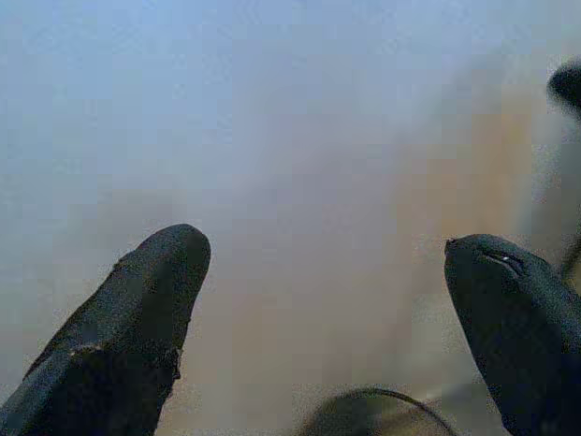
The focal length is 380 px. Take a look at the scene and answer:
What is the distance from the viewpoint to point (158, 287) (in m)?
0.073

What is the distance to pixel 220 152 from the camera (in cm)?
26.2

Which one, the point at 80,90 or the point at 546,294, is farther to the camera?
the point at 80,90

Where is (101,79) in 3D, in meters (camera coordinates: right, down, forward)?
(-0.104, -0.076, 0.210)

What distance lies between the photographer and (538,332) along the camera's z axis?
0.065 meters

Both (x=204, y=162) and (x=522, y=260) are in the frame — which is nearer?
(x=522, y=260)

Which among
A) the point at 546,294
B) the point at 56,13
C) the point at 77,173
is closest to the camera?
the point at 546,294

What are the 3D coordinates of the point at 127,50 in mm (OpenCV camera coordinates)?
(-88, -90, 206)

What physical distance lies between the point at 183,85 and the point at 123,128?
45mm

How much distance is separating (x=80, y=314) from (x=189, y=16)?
0.191 meters

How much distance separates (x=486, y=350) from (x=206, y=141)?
0.214m

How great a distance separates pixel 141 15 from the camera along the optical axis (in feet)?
0.654

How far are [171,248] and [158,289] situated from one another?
0.013 metres

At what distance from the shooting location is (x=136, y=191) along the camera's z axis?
0.257 meters

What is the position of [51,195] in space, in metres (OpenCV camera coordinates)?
(-0.150, -0.014, 0.240)

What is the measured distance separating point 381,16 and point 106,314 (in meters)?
0.247

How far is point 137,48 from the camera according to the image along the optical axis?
207 mm

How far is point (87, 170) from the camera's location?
0.238m

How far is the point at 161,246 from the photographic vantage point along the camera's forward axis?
0.084 m

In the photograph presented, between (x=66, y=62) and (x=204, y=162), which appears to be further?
(x=204, y=162)

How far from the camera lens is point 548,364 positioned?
62 millimetres

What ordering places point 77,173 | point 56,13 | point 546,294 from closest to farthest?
point 546,294 → point 56,13 → point 77,173

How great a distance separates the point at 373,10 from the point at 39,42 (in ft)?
0.620
